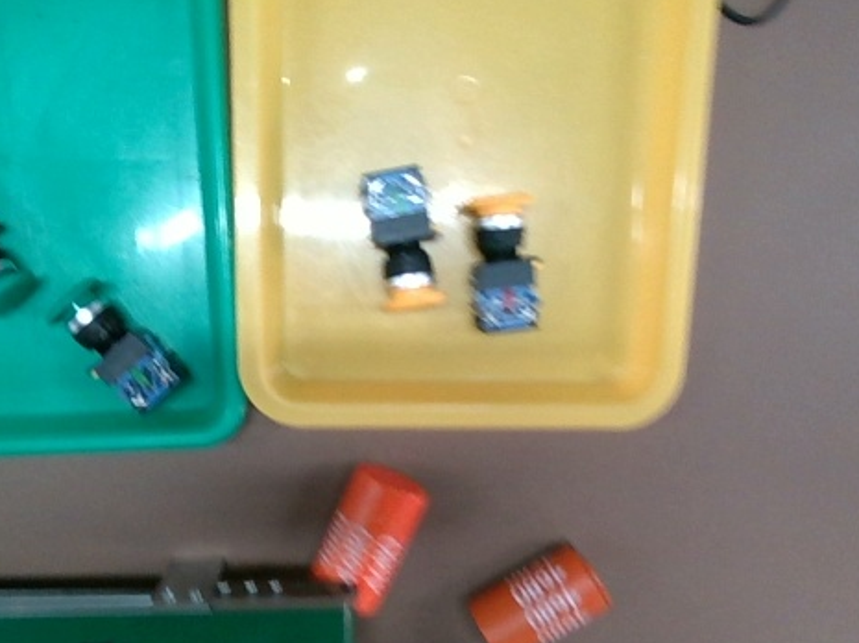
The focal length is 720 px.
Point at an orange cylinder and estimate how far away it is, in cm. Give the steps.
Position in the image: (553, 595)
Edges: (485, 635), (593, 571)
Apparent size = √((593 − 485)² + (635 − 571)²) = 126 px
True size ≈ 7.9 cm
Distance = focal length × true size ÷ apparent size = 720 × 7.9 ÷ 126 = 45.1 cm
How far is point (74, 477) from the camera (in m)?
0.448
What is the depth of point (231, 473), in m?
0.454
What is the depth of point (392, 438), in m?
0.456
